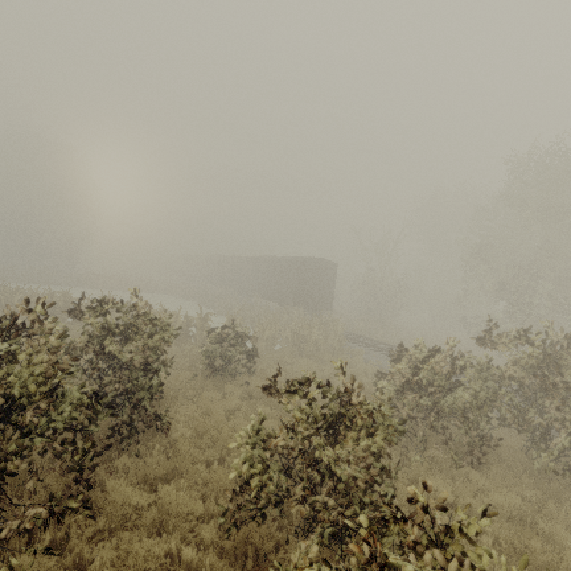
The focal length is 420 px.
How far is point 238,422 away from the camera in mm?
10400

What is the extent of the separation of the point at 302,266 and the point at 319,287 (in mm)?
2168

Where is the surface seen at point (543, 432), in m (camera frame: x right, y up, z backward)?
(5.75, -3.25, -9.78)

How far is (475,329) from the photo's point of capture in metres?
31.1

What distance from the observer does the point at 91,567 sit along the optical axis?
17.3 feet

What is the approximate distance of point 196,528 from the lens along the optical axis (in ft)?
20.3

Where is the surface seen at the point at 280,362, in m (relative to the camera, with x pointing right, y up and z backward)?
(-0.21, -3.18, -17.99)

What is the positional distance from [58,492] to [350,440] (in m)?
4.10

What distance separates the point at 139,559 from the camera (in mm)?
5303

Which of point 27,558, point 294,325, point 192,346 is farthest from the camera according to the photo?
point 294,325

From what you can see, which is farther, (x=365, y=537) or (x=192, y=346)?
(x=192, y=346)

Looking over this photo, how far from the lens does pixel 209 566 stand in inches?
223

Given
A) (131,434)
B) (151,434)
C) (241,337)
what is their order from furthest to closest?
1. (241,337)
2. (151,434)
3. (131,434)

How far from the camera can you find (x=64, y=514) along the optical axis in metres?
5.99

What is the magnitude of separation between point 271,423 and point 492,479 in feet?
15.6

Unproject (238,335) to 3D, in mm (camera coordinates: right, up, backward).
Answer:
(-1588, -1627, -14360)

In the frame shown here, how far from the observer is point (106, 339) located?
29.5 feet

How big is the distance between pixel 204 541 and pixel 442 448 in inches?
244

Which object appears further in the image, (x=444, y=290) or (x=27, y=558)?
(x=444, y=290)

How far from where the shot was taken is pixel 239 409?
11.6 metres

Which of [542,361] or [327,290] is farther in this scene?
[327,290]
